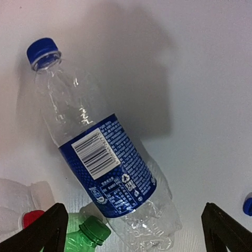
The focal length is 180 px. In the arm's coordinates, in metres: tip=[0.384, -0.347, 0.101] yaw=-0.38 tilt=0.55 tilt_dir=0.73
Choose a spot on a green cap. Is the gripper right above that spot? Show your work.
Green cap: pixel (95, 229)
Spot straight below the gripper: (120, 192)
Offset right in the image: about -0.021 m
Offset up in the image: about -0.050 m
Image right, in the arm's axes = (cos(yaw), sin(yaw)) = (cos(-0.38), sin(-0.38)) = (0.929, -0.371)
Image up, in the arm's axes = (-sin(yaw), cos(yaw)) = (0.371, 0.929)
Move = offset right * image right + offset up * image up = -0.021 * (0.929, -0.371) + (-0.050) * (0.371, 0.929) = (-0.038, -0.039) m
Target = tip + move = (0.384, -0.347) + (-0.038, -0.039) = (0.346, -0.386) m
Distance to move = sqrt((-0.038)^2 + (-0.039)^2) = 0.054 m
Lined up (within 0.02 m)? 0.054 >= 0.02, so no
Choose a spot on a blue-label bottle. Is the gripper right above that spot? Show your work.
Blue-label bottle: pixel (106, 157)
Spot straight below the gripper: (120, 192)
Offset right in the image: about -0.010 m
Offset up in the image: about 0.028 m
Image right, in the arm's axes = (cos(yaw), sin(yaw)) = (cos(-0.38), sin(-0.38)) = (0.929, -0.371)
Image up, in the arm's axes = (-sin(yaw), cos(yaw)) = (0.371, 0.929)
Move = offset right * image right + offset up * image up = -0.010 * (0.929, -0.371) + 0.028 * (0.371, 0.929) = (0.001, 0.030) m
Target = tip + move = (0.384, -0.347) + (0.001, 0.030) = (0.385, -0.317) m
Distance to move = sqrt(0.001^2 + 0.030^2) = 0.030 m
Lined up (within 0.02 m)? 0.030 >= 0.02, so no
